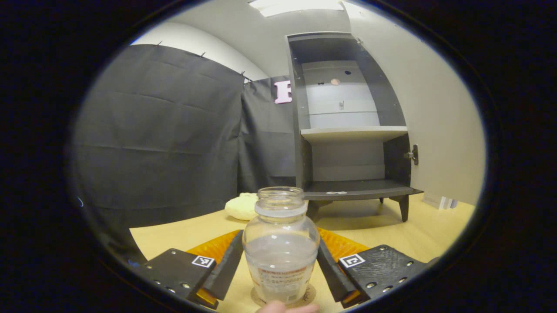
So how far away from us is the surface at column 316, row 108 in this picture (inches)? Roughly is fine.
Approx. 27 inches
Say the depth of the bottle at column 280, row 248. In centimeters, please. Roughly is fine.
Approx. 8 centimeters
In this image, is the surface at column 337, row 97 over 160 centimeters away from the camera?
No
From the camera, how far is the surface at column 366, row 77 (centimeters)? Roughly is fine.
Approx. 57 centimeters
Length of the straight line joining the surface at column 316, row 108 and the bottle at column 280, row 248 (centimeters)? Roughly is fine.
Approx. 74 centimeters
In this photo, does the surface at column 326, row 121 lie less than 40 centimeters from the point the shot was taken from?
No
